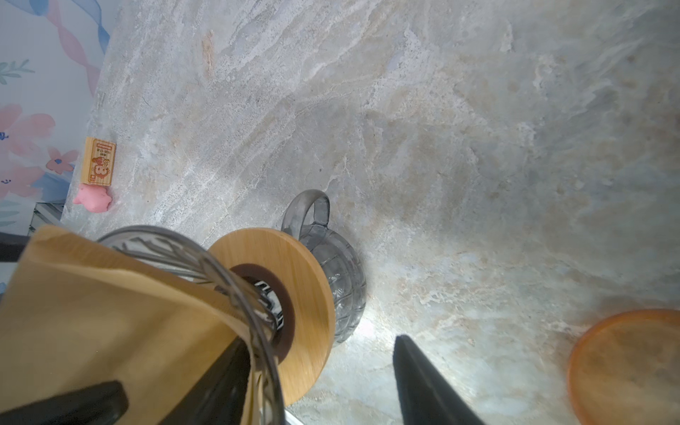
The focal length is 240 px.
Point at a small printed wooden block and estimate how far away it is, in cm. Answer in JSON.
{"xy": [100, 149], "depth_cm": 33.6}
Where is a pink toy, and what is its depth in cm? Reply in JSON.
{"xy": [93, 197], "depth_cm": 33.5}
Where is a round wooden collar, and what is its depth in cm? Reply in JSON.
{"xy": [265, 248], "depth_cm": 14.2}
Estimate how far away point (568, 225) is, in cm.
18.1
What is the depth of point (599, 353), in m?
0.160
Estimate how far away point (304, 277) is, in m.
0.133
